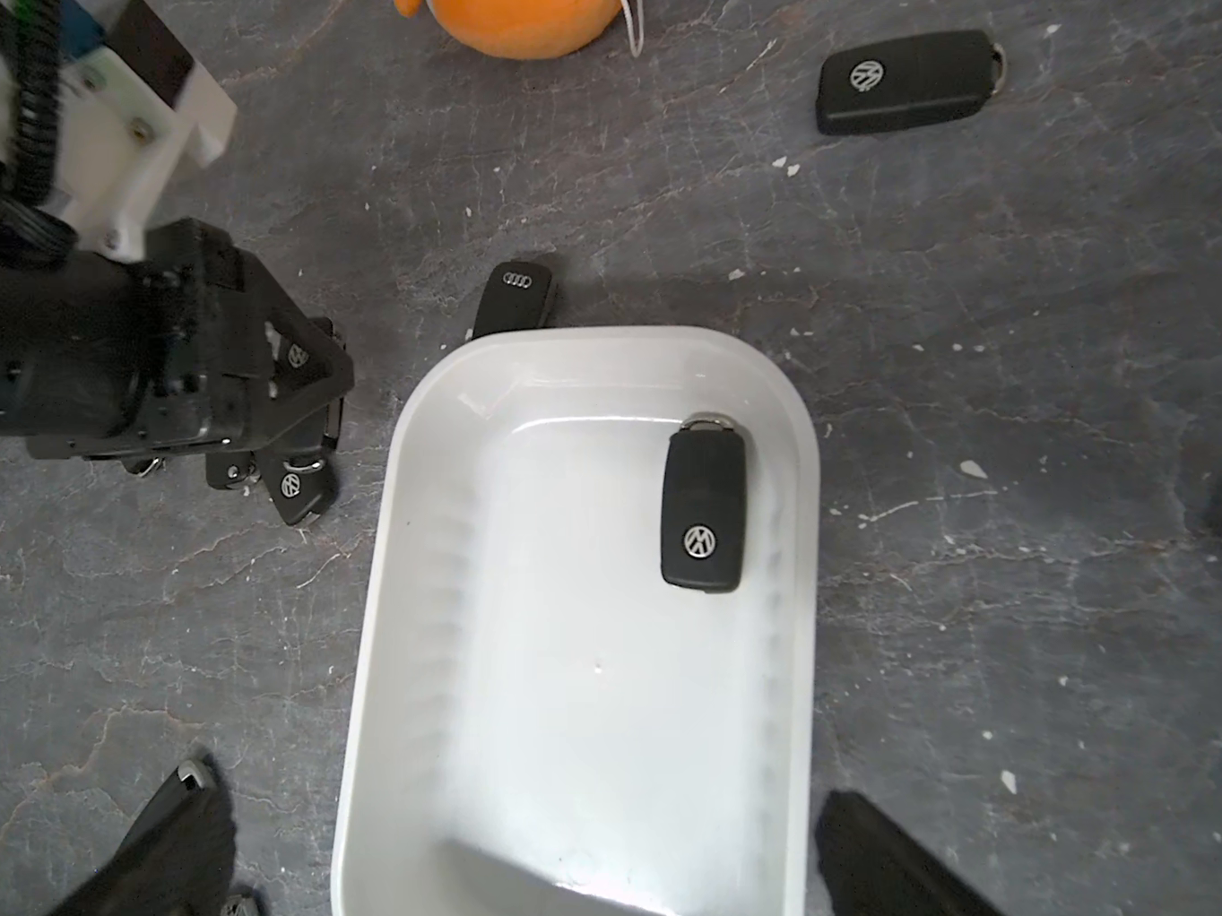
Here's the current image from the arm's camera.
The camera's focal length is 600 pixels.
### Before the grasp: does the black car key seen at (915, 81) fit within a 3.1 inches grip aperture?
Yes

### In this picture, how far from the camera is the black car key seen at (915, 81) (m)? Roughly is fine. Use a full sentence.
The distance from the camera to the black car key seen at (915, 81) is 0.25 meters.

